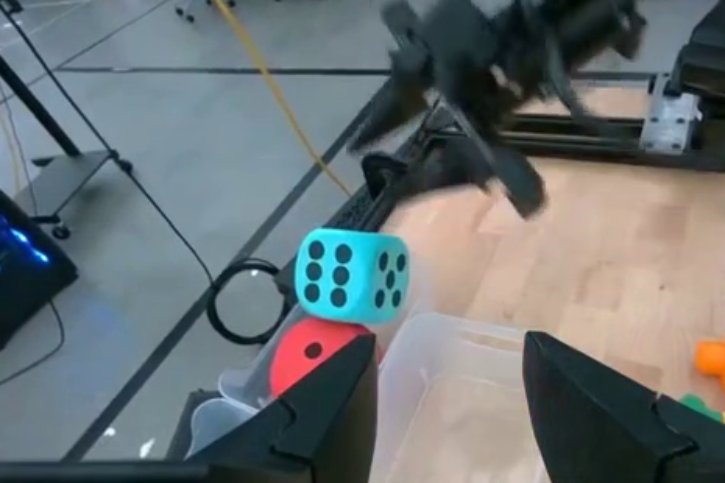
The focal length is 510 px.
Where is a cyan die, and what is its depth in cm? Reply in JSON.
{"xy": [353, 264], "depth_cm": 46.1}
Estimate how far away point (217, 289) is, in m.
1.633
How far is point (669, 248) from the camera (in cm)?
52.8
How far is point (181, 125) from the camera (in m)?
3.064
